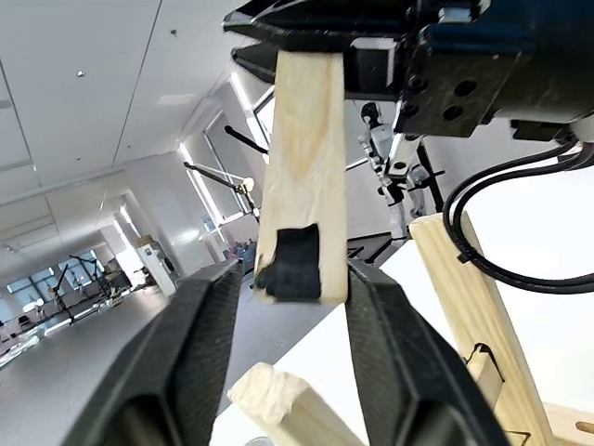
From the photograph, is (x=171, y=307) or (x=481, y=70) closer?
(x=171, y=307)

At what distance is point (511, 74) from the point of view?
0.314 ft

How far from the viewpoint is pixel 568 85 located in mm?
96

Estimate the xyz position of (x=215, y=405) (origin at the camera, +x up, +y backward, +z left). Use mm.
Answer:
(-42, -73, 21)

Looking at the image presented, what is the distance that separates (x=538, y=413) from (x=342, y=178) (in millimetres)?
223

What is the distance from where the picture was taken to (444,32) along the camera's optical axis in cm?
8.7

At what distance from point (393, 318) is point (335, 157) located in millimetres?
67

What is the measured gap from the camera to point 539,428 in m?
0.190

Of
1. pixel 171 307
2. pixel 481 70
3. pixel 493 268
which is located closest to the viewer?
pixel 171 307

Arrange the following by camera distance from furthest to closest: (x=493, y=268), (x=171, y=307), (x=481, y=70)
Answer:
(x=493, y=268) > (x=481, y=70) > (x=171, y=307)

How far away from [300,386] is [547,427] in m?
0.208

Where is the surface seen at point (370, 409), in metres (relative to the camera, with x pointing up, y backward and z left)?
(-0.040, -0.069, -0.018)

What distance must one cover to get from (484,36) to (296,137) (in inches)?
2.62

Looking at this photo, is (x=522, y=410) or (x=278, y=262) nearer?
(x=278, y=262)

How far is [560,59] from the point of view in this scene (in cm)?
9.1

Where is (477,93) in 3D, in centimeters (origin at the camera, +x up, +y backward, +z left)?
(5.1, -9.6, -6.2)

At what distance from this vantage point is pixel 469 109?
0.102 m

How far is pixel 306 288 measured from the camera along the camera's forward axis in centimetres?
9.3

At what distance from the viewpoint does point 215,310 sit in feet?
0.238

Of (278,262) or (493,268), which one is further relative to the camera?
(493,268)

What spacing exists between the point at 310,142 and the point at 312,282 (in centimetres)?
5.6

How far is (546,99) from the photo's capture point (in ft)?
0.334

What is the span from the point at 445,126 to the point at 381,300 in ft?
0.266
